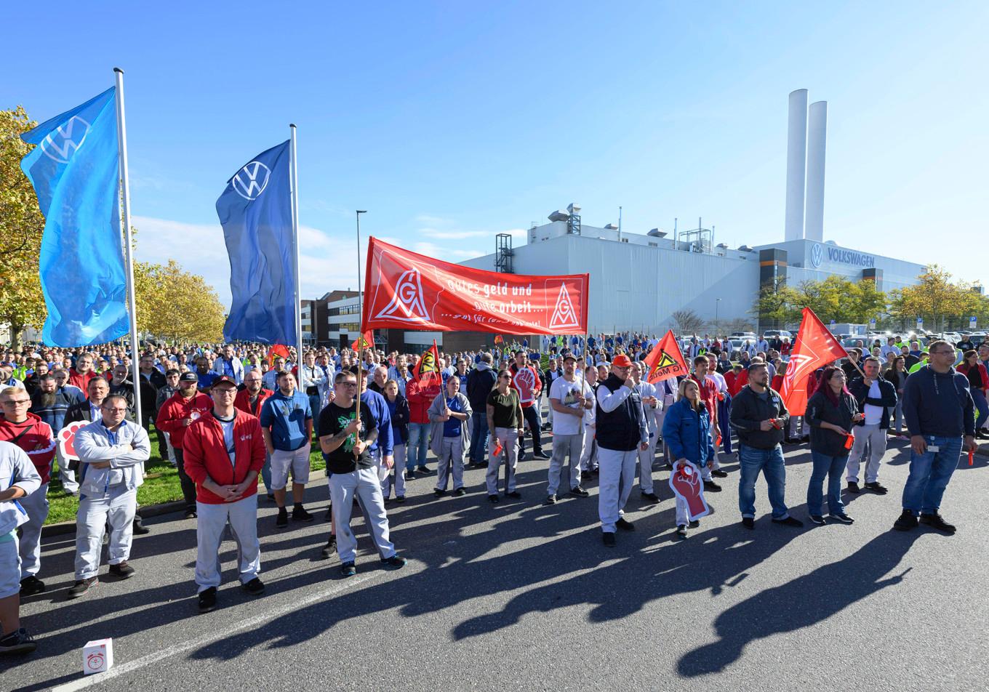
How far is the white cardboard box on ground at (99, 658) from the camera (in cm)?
345.3
